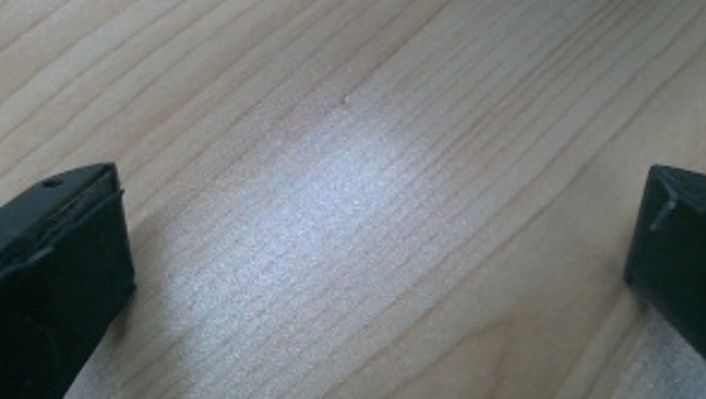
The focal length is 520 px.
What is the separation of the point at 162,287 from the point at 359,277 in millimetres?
36

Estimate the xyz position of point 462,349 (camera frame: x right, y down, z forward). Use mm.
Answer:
(19, 27, 93)

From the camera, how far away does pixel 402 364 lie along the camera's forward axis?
0.301 feet

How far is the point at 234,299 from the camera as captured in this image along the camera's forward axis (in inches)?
3.73

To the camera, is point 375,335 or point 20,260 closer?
point 20,260

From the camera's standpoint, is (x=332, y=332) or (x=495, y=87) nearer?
(x=332, y=332)

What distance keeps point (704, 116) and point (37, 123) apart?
14.2 centimetres

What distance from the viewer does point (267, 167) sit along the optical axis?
105 millimetres

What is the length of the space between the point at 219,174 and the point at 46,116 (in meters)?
0.040

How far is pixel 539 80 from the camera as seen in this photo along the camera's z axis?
0.115m

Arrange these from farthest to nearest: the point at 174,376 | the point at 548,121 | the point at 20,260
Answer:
the point at 548,121 > the point at 174,376 > the point at 20,260

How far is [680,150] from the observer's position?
110mm

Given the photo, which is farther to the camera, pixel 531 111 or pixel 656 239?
pixel 531 111

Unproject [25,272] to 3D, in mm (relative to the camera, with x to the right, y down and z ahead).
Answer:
(-38, 9, 60)

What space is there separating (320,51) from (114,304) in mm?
67

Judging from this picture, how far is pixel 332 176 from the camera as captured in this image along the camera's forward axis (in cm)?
10.5

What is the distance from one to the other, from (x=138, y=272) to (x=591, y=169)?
0.092 metres

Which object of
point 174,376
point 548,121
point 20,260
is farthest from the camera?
point 548,121

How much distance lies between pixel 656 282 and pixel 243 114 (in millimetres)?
82

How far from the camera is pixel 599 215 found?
0.103 metres

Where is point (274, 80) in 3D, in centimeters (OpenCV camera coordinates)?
(-1.7, -2.6, 11.3)

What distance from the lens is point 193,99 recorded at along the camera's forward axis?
0.110 meters

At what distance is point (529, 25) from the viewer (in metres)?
0.121
